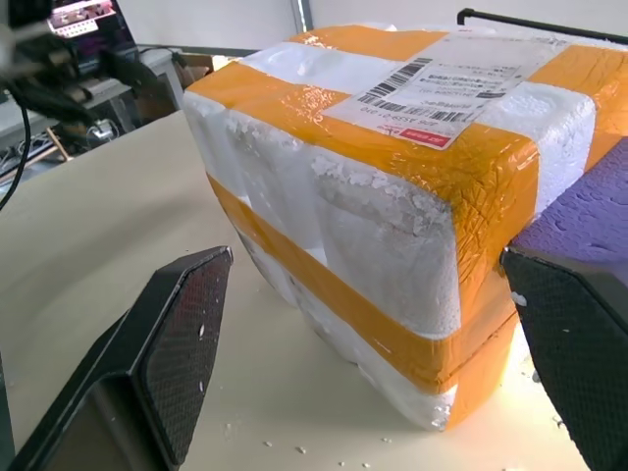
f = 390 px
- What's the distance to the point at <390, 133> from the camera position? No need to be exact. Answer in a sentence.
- Its depth is about 122 millimeters.
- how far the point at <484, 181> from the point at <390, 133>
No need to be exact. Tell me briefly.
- Best guess: 37 millimeters.
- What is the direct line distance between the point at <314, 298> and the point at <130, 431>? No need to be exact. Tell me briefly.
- Somewhere around 192 millimeters.
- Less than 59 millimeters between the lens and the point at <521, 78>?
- No.
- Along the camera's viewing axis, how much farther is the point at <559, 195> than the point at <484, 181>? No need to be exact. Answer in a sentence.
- That's about 25 millimeters.
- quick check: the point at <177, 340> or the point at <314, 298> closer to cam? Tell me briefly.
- The point at <177, 340>, I think.
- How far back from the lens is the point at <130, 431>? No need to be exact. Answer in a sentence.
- The point at <130, 431> sits about 60 millimeters away.
